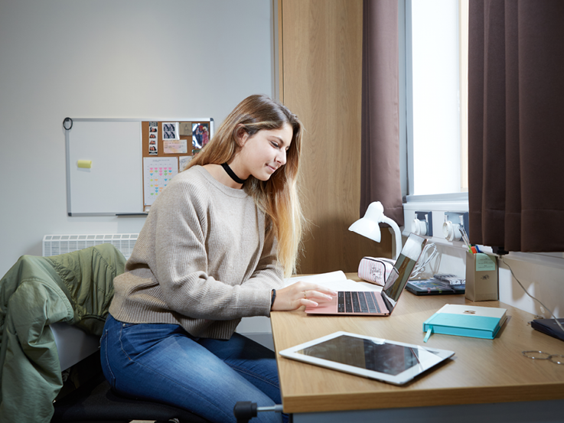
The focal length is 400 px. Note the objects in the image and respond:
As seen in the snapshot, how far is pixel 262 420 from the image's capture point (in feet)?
3.05

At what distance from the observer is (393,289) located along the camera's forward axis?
114 centimetres

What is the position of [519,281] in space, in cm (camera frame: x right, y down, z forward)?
(63, 19, 106)

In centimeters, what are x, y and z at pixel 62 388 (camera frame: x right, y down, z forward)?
(-56, 45, 103)

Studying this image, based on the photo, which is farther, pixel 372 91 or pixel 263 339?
pixel 263 339

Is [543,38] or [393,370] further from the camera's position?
[543,38]

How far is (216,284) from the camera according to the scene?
1044 mm

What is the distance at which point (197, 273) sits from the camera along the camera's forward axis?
3.40 feet

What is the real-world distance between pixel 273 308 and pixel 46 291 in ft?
1.82

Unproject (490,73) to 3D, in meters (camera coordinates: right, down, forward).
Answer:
(0.49, -0.33, 0.95)

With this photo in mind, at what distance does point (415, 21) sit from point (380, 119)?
0.68 metres

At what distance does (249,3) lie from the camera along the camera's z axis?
9.47 feet

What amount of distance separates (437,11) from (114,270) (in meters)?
1.91

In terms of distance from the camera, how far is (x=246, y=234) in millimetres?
1309

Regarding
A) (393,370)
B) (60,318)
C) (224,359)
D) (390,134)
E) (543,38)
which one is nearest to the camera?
(393,370)

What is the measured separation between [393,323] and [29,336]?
0.82m

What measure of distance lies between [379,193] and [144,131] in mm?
1801

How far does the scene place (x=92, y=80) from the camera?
2.82 metres

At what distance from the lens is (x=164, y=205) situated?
1.08 m

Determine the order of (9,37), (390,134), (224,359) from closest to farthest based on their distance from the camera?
(224,359), (390,134), (9,37)

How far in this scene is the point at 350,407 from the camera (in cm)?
58

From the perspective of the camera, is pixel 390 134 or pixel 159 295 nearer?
pixel 159 295

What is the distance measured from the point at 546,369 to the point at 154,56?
292cm
